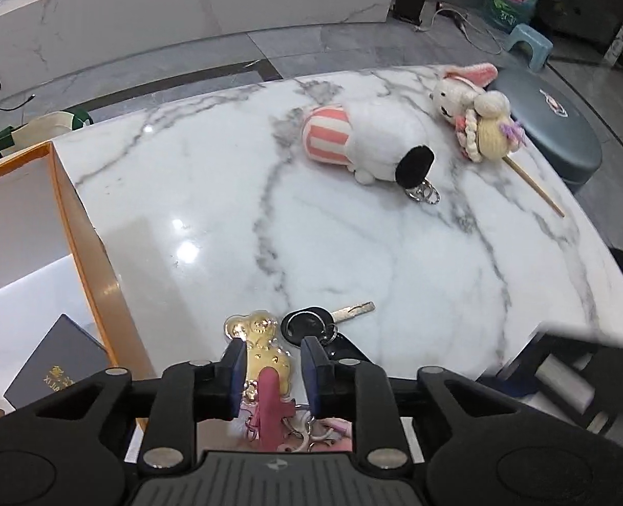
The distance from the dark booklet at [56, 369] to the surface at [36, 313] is 74 mm.
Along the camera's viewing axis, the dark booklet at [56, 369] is 191 mm out.
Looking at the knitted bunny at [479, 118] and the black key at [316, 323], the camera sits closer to the black key.
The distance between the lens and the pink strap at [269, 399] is 229 mm.
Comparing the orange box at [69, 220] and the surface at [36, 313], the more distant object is the surface at [36, 313].
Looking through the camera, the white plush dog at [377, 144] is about 304 mm away.
